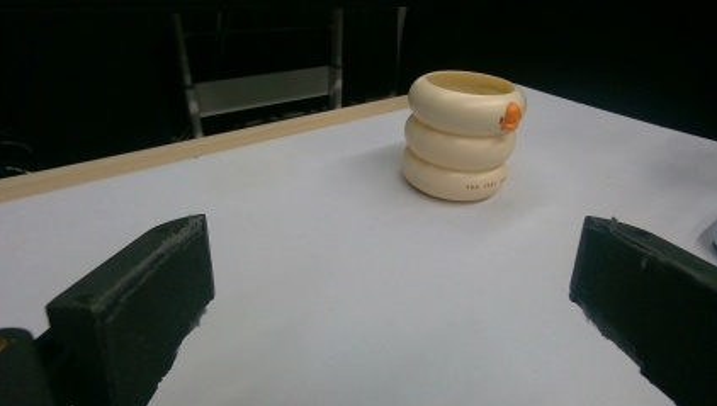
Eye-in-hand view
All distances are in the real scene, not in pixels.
Question: Can you estimate how far the point at x=381, y=357 is from the point at x=153, y=287? Reply in plain English.
Answer: They're about 0.166 m apart.

Question: Between the point at x=519, y=39 and the point at x=153, y=287, what's closest to the camera? Reply in plain English.
Answer: The closer one is the point at x=153, y=287.

Question: what's the real distance the point at x=519, y=39 to the point at x=119, y=109
Reply in plain English.
Answer: It's about 1.321 m.

Question: Distance, the point at x=196, y=77 to the point at x=700, y=343? Reply in plain English.
Answer: Looks like 1.824 m.

Question: Give me the range from the camera to the point at x=381, y=357. Reply in plain English.
Answer: Maybe 0.206 m.

Question: I want to know how far the point at x=700, y=343 is from the camera. Reply in plain English.
Answer: It's roughly 0.063 m from the lens.

Question: Which one is closer to the lens, the point at x=119, y=109 or the point at x=196, y=77, in this image? Reply in plain English.
Answer: The point at x=119, y=109, I think.

